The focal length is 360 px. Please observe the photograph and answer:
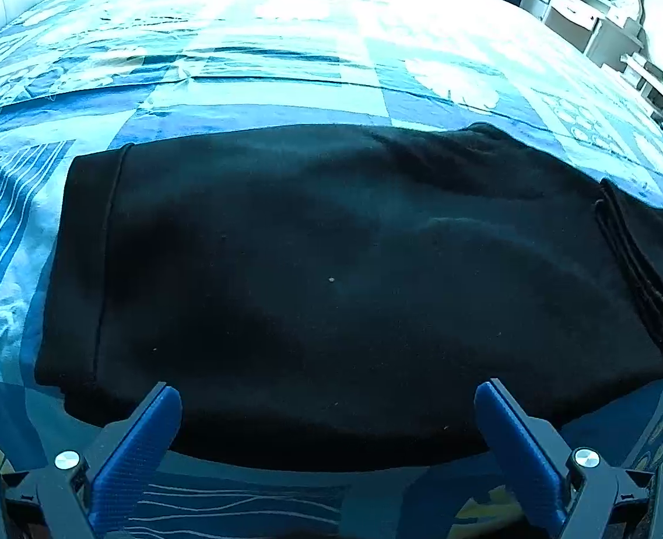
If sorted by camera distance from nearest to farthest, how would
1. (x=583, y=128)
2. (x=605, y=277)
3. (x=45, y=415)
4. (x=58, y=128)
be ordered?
(x=45, y=415)
(x=605, y=277)
(x=58, y=128)
(x=583, y=128)

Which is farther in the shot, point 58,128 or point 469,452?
point 58,128

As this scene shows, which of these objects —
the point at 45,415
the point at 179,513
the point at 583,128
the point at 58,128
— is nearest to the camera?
the point at 45,415

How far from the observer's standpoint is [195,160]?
18.5cm

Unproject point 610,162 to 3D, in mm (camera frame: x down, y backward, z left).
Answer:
(-149, -361, -377)

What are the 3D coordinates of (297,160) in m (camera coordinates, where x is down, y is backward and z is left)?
(-0.062, -0.197, 0.019)

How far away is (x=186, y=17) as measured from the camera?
441mm

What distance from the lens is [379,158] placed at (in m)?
0.21

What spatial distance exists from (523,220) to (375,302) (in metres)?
0.14

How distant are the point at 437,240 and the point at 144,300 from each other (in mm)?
150

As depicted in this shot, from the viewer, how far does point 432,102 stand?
1.084 feet

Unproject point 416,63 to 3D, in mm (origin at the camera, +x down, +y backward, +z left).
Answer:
(-261, -393, -107)

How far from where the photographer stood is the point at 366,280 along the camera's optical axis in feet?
0.54

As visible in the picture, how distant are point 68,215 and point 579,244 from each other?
1.109ft

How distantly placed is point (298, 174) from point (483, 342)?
0.13m

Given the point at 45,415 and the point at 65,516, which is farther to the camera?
the point at 45,415

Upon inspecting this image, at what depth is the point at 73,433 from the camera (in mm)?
131

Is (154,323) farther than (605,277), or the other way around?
(605,277)

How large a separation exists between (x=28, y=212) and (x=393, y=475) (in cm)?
29.9

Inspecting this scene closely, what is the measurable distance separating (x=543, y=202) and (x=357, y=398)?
0.21 metres

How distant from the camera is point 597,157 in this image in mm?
357

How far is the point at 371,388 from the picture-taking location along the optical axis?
141mm

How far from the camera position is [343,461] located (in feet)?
0.45
